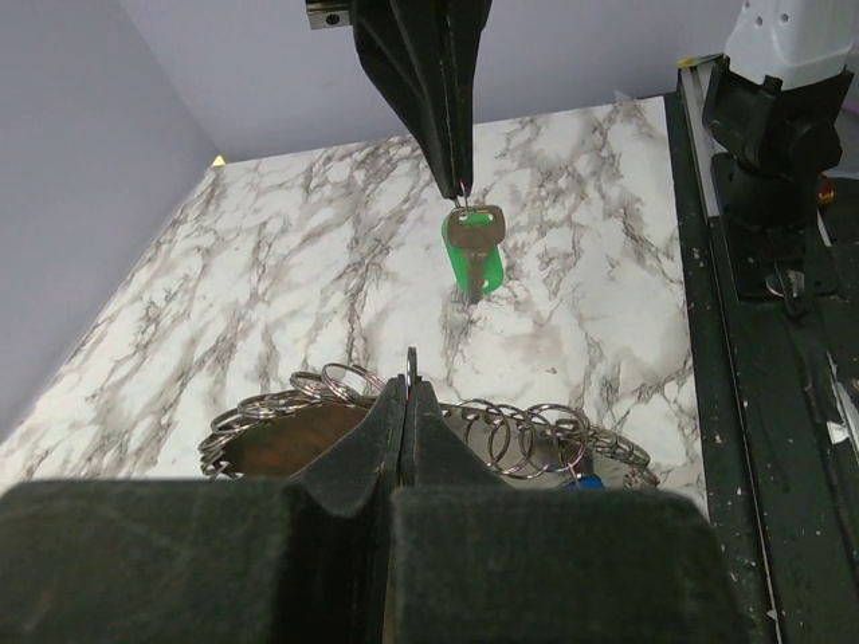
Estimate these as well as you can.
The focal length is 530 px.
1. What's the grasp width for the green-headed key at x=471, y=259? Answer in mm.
Somewhere near 22 mm.
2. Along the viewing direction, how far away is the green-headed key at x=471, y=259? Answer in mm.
231 mm from the camera.
